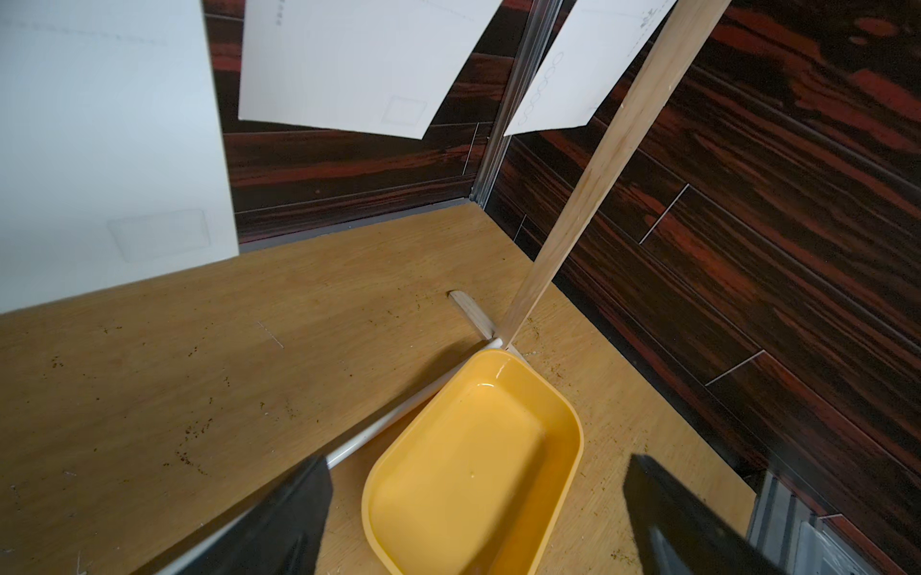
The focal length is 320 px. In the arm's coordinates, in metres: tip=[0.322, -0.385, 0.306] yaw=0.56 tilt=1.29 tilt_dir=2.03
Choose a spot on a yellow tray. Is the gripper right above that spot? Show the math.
Yellow tray: at (577, 433)
Spot straight below the gripper: below the image
Offset right in the image: about 0.213 m
Offset up in the image: about 0.134 m
Image right, in the arm's axes = (cos(yaw), sin(yaw)) = (cos(0.56), sin(0.56)) = (0.847, 0.531)
Image up, in the arm's axes = (-sin(yaw), cos(yaw)) = (-0.531, 0.847)
Move = offset right * image right + offset up * image up = 0.213 * (0.847, 0.531) + 0.134 * (-0.531, 0.847) = (0.109, 0.227) m
New position = tip + move = (0.322, -0.385) + (0.109, 0.227) = (0.431, -0.158) m
Length of the move = sqrt(0.109^2 + 0.227^2) = 0.252 m
Lined up (within 0.02 m)? 0.252 >= 0.02, so no
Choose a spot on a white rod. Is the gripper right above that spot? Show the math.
White rod: at (397, 415)
Spot straight below the gripper: below the image
Offset right in the image: about 0.003 m
Offset up in the image: about 0.146 m
Image right, in the arm's axes = (cos(yaw), sin(yaw)) = (cos(0.56), sin(0.56)) = (0.847, 0.531)
Image up, in the arm's axes = (-sin(yaw), cos(yaw)) = (-0.531, 0.847)
Move = offset right * image right + offset up * image up = 0.003 * (0.847, 0.531) + 0.146 * (-0.531, 0.847) = (-0.075, 0.125) m
New position = tip + move = (0.322, -0.385) + (-0.075, 0.125) = (0.247, -0.260) m
Length of the move = sqrt((-0.075)^2 + 0.125^2) = 0.146 m
Lined up (within 0.02 m)? 0.146 >= 0.02, so no
